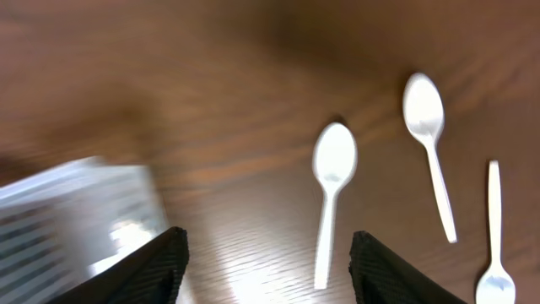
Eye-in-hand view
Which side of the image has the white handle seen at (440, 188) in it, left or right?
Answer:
Right
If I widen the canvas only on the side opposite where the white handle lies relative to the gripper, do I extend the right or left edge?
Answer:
Left
